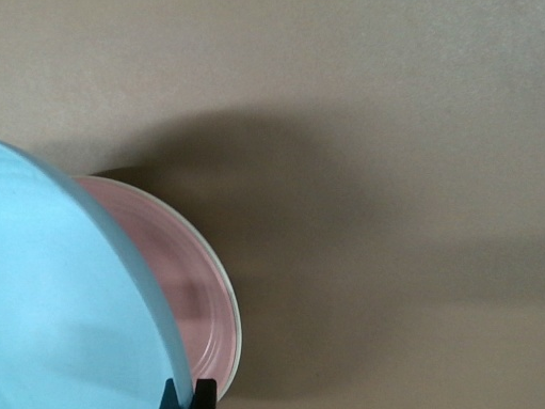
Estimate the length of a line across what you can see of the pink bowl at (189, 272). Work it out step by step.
True size ≈ 13.8 cm
Edges: (125, 183), (236, 371)
Size in pixels = √((236 - 125)² + (371 - 183)²) = 218 px
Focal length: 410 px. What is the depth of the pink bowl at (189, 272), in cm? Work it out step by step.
Distance from the camera = focal length × true size / size in pixels = 410 × 13.8 / 218 = 26.0 cm
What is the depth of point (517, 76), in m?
0.195
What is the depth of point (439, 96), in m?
0.208
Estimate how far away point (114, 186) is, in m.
0.243
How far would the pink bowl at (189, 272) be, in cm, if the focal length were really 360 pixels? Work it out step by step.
Distance from the camera = focal length × true size / size in pixels = 360 × 13.8 / 218 = 22.8 cm
